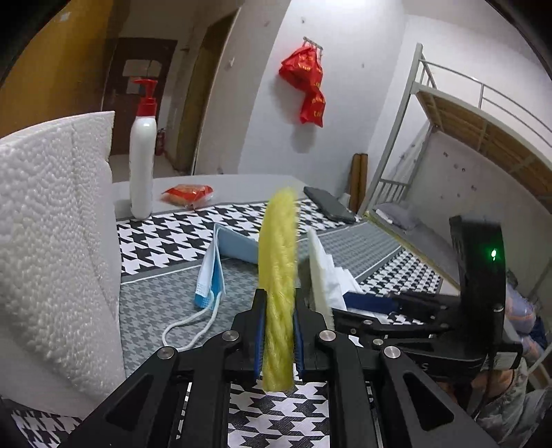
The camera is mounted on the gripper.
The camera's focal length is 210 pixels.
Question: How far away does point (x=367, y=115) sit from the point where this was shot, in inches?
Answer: Point (x=367, y=115) lies at roughly 71.5 in from the camera.

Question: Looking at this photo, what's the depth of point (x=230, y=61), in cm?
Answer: The distance between the lens and point (x=230, y=61) is 125.2 cm.

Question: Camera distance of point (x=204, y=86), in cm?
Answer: The distance from the camera to point (x=204, y=86) is 195.3 cm.

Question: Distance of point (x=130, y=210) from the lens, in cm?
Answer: The camera is separated from point (x=130, y=210) by 27.4 cm.

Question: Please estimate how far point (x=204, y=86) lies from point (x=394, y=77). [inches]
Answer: Straight-line distance, point (x=204, y=86) to point (x=394, y=77): 88.9 in.

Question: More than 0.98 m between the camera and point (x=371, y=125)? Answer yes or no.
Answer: Yes

